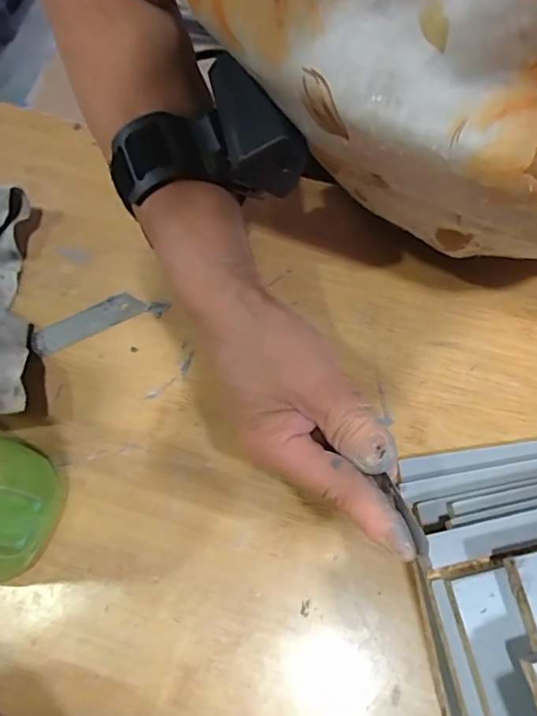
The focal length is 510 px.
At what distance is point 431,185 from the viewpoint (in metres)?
0.230

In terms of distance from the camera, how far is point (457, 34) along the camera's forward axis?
0.195 metres

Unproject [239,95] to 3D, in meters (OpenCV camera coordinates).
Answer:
(-0.012, -0.122, 0.260)

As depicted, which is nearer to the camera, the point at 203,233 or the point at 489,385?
the point at 203,233

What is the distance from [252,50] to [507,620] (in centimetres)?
23.7

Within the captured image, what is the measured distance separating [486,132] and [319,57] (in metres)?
0.070

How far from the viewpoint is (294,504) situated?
276 mm

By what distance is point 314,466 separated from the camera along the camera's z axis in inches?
8.30

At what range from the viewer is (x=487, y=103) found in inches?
7.85

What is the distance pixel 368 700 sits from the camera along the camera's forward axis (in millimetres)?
232

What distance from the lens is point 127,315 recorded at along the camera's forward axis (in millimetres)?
336

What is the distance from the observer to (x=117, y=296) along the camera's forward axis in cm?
34.1

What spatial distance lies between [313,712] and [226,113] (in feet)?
0.967

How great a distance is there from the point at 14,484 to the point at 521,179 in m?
0.255

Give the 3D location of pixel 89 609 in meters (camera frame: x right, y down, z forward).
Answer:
(-0.094, 0.134, 0.266)

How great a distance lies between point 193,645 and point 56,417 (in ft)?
0.501

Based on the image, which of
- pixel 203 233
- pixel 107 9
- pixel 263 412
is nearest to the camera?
pixel 263 412

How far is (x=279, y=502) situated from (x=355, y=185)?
0.176 m

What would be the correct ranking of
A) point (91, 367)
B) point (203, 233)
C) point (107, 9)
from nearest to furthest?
point (203, 233) < point (107, 9) < point (91, 367)

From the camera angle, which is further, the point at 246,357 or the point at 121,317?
the point at 121,317

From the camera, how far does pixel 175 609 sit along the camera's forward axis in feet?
0.858

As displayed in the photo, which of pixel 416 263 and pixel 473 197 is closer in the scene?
pixel 473 197

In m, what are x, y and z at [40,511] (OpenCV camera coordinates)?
(-0.117, 0.081, 0.268)
